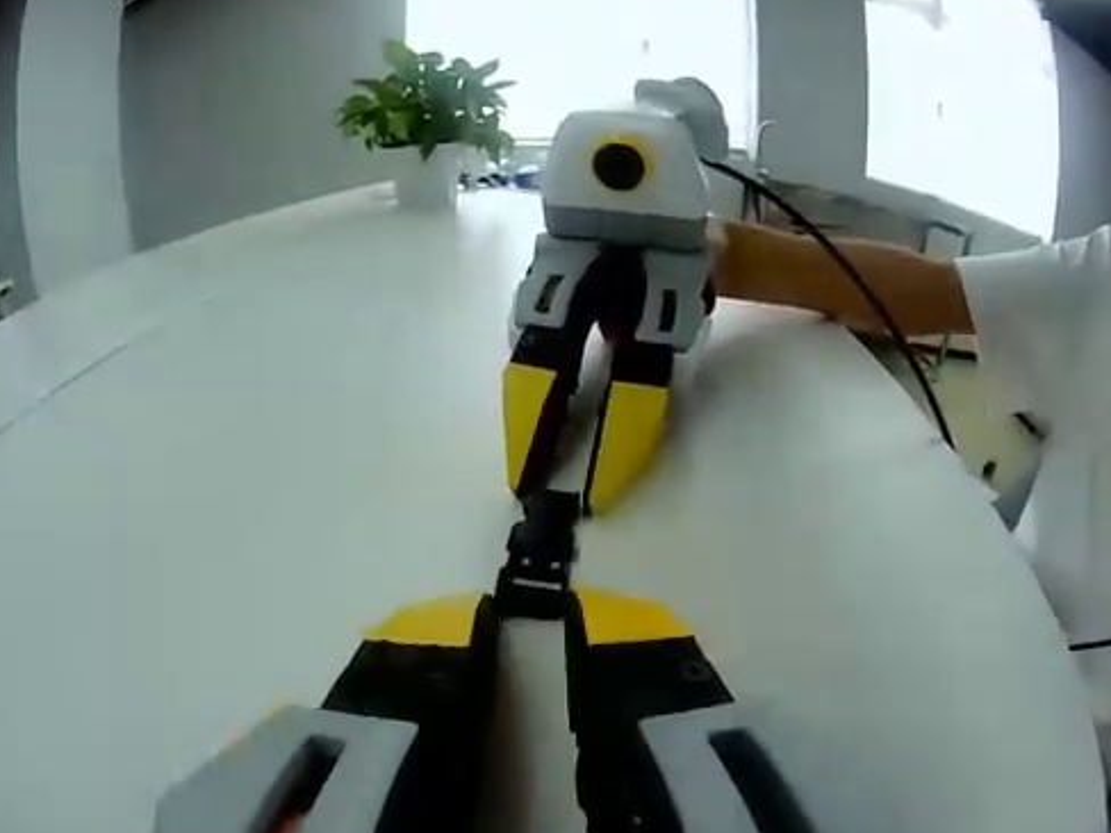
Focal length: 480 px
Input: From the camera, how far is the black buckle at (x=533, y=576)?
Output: 12.5cm.
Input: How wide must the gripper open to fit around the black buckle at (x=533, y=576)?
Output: 1.9cm.
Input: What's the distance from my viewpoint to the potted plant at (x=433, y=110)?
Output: 85.6cm.
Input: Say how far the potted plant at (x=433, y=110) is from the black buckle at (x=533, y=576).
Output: 94.6cm.
